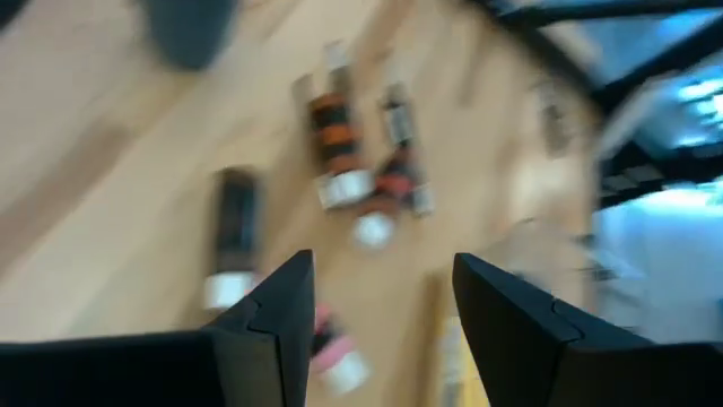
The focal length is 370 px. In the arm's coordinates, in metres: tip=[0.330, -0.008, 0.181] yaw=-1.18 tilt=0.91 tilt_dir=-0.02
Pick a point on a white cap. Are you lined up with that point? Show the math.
White cap: pixel (375, 224)
Where the gripper would land, going straight down: (258, 339)
Error right in the picture ≈ 0.079 m
Error up in the picture ≈ 0.093 m
Picture right, in the arm's axes = (cos(yaw), sin(yaw)) = (cos(-1.18), sin(-1.18)) = (0.381, -0.925)
Picture up, in the arm's axes = (-sin(yaw), cos(yaw)) = (0.925, 0.381)
Move = error right · picture right + error up · picture up = 0.079 · (0.381, -0.925) + 0.093 · (0.925, 0.381) = (0.116, -0.038) m
New position = tip + move = (0.330, -0.008) + (0.116, -0.038) = (0.446, -0.046) m
Distance to move = √(0.116² + (-0.038)²) = 0.122 m
Lined up (within 0.02 m)? 0.122 ≥ 0.02, so no
